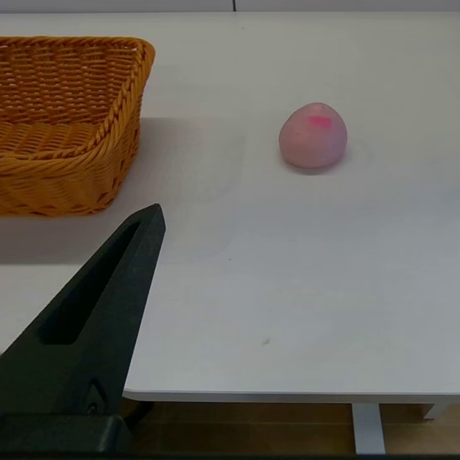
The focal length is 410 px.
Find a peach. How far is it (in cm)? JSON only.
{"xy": [313, 136], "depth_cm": 35.9}
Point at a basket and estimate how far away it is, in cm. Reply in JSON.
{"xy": [0, 121], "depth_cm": 43.1}
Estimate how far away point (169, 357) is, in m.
0.264
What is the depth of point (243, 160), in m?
0.397
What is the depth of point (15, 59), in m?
0.392
